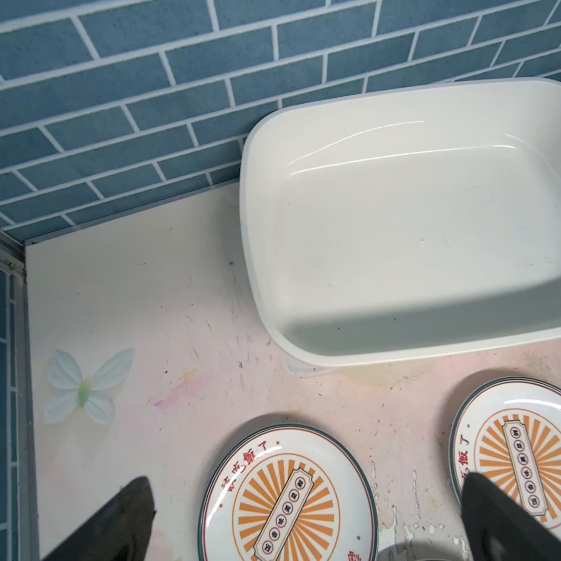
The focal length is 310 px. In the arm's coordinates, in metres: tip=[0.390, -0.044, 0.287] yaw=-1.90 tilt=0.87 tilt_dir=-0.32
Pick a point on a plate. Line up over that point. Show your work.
Plate: at (528, 437)
Going straight down, the gripper lands at: (304, 460)
Error right in the picture: about 0.252 m
Error up in the picture: about 0.018 m
Picture right, in the arm's axes = (cos(yaw), sin(yaw)) = (cos(-1.90), sin(-1.90)) = (-0.323, -0.946)
Picture up, in the arm's axes = (-sin(yaw), cos(yaw)) = (0.946, -0.323)
Move = error right * picture right + error up * picture up = 0.252 * (-0.323, -0.946) + 0.018 * (0.946, -0.323) = (-0.064, -0.244) m
Goal = tip + move = (0.390, -0.044) + (-0.064, -0.244) = (0.326, -0.288) m
Distance to move = sqrt((-0.064)^2 + (-0.244)^2) = 0.252 m
Already lined up (within 0.02 m)? 0.252 >= 0.02, so no
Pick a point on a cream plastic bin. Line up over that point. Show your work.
Cream plastic bin: at (453, 217)
Going straight down, the gripper lands at: (304, 460)
Error right in the picture: about 0.214 m
Error up in the picture: about 0.291 m
Picture right, in the arm's axes = (cos(yaw), sin(yaw)) = (cos(-1.90), sin(-1.90)) = (-0.323, -0.946)
Picture up, in the arm's axes = (-sin(yaw), cos(yaw)) = (0.946, -0.323)
Move = error right * picture right + error up * picture up = 0.214 * (-0.323, -0.946) + 0.291 * (0.946, -0.323) = (0.206, -0.296) m
Goal = tip + move = (0.390, -0.044) + (0.206, -0.296) = (0.596, -0.340) m
Distance to move = sqrt(0.206^2 + (-0.296)^2) = 0.361 m
Already lined up (within 0.02 m)? 0.361 >= 0.02, so no
